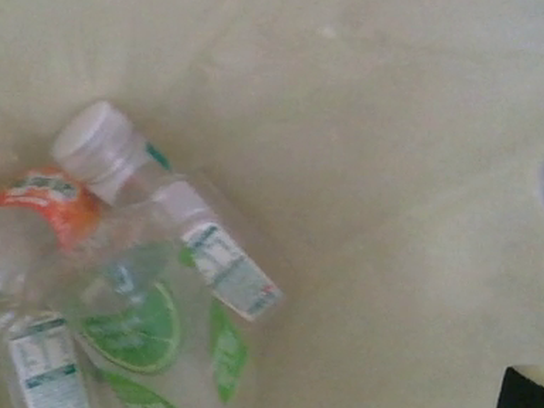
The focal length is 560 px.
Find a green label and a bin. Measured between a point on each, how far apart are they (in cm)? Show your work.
Green label: pixel (227, 343), depth ≈ 28.1 cm
Bin: pixel (364, 31), depth ≈ 20.7 cm
Difference across the image ≈ 14.6 cm
Depth difference = 28.1 − 20.7 = 7.4 cm
Straight-line distance = √(difference across the image² + depth difference²) = √(14.6² + 7.4²) = 16.4 cm
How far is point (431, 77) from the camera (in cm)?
20.9
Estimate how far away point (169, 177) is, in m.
0.310
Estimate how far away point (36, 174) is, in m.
0.291
